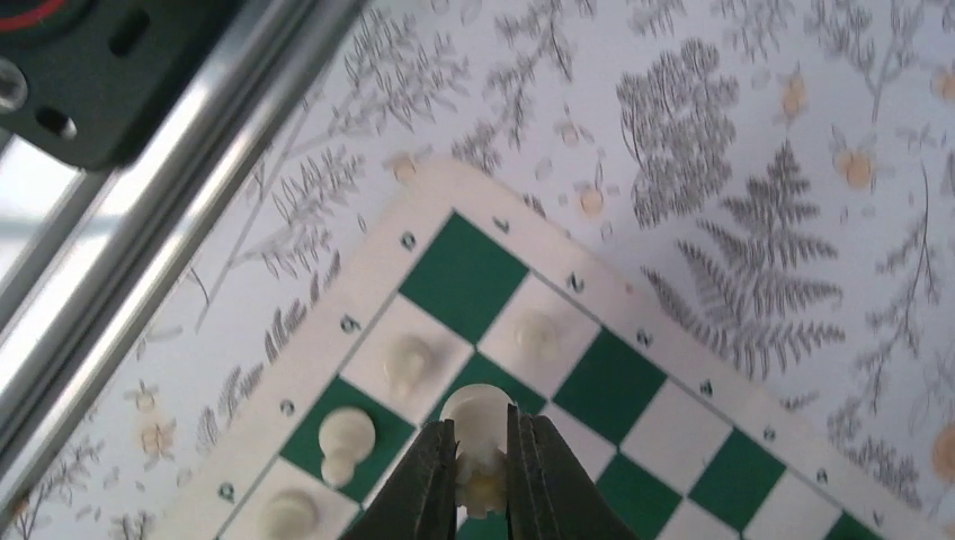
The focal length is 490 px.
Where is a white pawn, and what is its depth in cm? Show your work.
Location: (346, 430)
Edge pixels: (344, 408), (350, 479)
Size in pixels = √((350 − 344)² + (479 − 408)²) = 71 px
Physical size ≈ 2.6 cm
Distance = focal length × physical size ÷ size in pixels = 490 × 2.6 ÷ 71 = 17.9 cm
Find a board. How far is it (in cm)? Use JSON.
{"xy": [711, 467], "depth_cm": 20.4}
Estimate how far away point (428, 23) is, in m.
0.174
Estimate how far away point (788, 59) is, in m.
0.196
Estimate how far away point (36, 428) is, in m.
0.164
